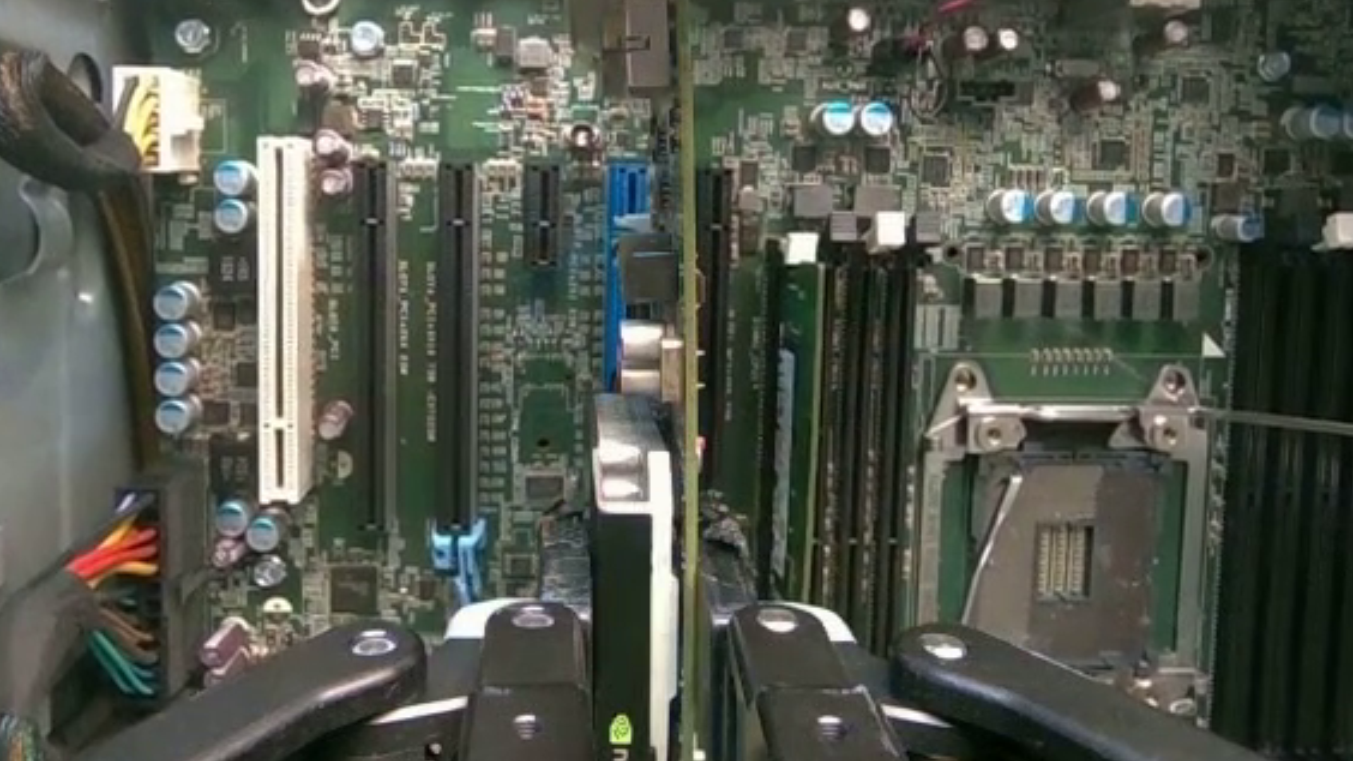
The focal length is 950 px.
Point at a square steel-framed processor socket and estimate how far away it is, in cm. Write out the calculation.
Position in the image: (1059, 534)
Opposite edges: (921, 509), (1206, 515)
Size in the image = sqrt((1206 - 921)^2 + (515 - 509)^2) = 285 px
True size: about 7.7 cm
Distance = focal length * true size / size in the image = 950 * 7.7 / 285 = 25.7 cm
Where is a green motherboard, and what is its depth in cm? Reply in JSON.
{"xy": [521, 147], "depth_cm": 23.3}
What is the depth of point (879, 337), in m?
0.237
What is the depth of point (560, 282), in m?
0.235
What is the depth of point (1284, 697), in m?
0.247
